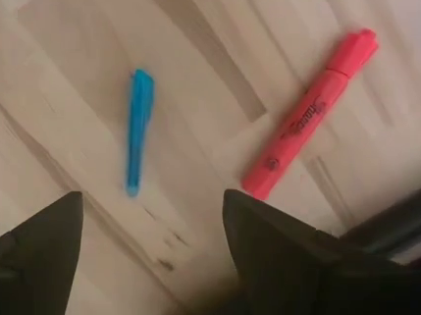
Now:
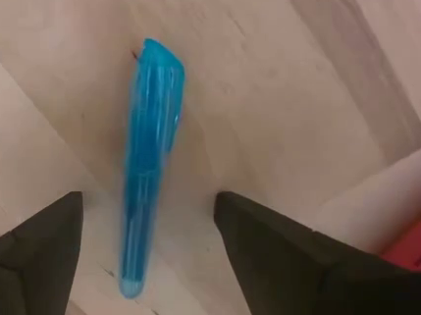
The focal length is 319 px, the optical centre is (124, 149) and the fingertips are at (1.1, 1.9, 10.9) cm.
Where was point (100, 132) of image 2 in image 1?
[115, 111]
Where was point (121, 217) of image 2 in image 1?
[126, 152]
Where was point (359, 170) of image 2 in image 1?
[238, 124]
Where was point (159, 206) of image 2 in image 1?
[145, 149]
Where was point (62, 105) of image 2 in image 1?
[97, 99]
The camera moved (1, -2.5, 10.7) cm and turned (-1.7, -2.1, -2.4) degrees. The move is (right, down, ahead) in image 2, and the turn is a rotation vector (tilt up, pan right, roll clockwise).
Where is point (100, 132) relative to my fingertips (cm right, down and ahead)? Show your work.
Same point in image 1: (115, 111)
Lens distortion: small
Corrected for the turn = (115, 111) rotated by (1.7, 2.1, 2.4) degrees = (128, 101)
Shift in y = 101 - 132 = -31 px
Pixels from centre = 101 - 149 = -48 px
Depth = (focal length × move down - pixels from centre × move ahead) / shift = (319 × (-2.5) - (-48) × 10.7) / (-31) = (-797.5 - (-513.6)) / (-31) = -283.9 / (-31) = 9.2 cm
Right of the camera = (x - centre x) × depth / focal length = (100 - 124) × 9.2 / 319 = -0.7 cm
Down from the camera = (y - centre y) × depth / focal length = (132 - 149) × 9.2 / 319 = -0.5 cm
Offset = (right, down, depth) - fingertips = (-0.7, -0.5, 9.2) - (1.1, 1.9, 10.9) = (-1.8, -2.4, -1.7) cm
If I closed now, would that point be between the fingertips? no
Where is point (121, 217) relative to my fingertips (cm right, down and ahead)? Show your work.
Same point in image 1: (126, 152)
Lens distortion: small
Corrected for the turn = (126, 152) rotated by (1.7, 2.1, 2.4) degrees = (138, 143)
Shift in y = 143 - 217 = -74 px
Pixels from centre = 143 - 149 = -6 px
Depth = (focal length × move down - pixels from centre × move ahead) / shift = (319 × (-2.5) - (-6) × 10.7) / (-74) = (-797.5 - (-64.2)) / (-74) = -733.3 / (-74) = 9.9 cm
Right of the camera = (x - centre x) × depth / focal length = (121 - 124) × 9.9 / 319 = -0.1 cm
Down from the camera = (y - centre y) × depth / focal length = (217 - 149) × 9.9 / 319 = 2.1 cm
Offset = (right, down, depth) - fingertips = (-0.1, 2.1, 9.9) - (1.1, 1.9, 10.9) = (-1.2, 0.2, -1.0) cm
If I closed now, would that point be between the fingertips? yes
